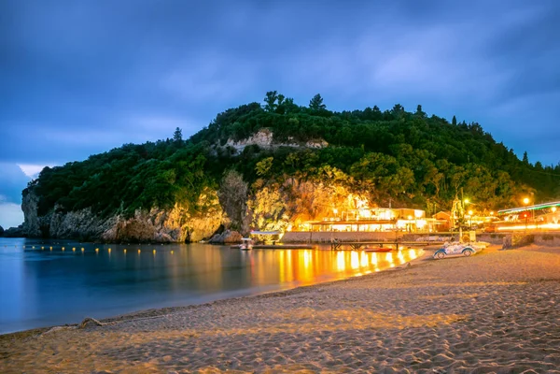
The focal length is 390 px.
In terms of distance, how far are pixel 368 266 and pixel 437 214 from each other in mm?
46902

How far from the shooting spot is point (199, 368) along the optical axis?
645 cm

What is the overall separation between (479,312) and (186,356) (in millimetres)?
6267

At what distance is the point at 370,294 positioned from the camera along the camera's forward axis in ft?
47.2

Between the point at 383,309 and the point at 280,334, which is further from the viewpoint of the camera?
the point at 383,309

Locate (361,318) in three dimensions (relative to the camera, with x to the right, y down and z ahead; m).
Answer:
(2.05, 3.29, 9.74)

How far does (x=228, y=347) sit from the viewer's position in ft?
26.0

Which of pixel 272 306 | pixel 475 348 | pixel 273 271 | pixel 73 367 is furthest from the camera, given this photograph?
pixel 273 271

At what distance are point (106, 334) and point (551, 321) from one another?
1073cm

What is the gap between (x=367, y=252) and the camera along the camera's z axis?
50.3 metres

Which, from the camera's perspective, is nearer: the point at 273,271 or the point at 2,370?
the point at 2,370

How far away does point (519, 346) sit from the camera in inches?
222

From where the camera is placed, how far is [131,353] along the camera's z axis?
809 centimetres

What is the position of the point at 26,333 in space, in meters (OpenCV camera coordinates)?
(-9.25, 5.33, 14.18)

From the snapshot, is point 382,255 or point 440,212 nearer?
point 382,255

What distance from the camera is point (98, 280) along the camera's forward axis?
103ft

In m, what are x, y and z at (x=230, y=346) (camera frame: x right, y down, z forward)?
(-1.03, 3.28, 8.02)

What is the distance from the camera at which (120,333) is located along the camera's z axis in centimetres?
1101

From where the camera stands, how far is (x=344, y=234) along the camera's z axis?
217 feet

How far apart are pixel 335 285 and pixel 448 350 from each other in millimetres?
14671

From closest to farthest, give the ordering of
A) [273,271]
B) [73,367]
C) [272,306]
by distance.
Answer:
[73,367] → [272,306] → [273,271]

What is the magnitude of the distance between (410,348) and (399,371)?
1209 mm

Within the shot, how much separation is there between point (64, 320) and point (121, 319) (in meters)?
4.62
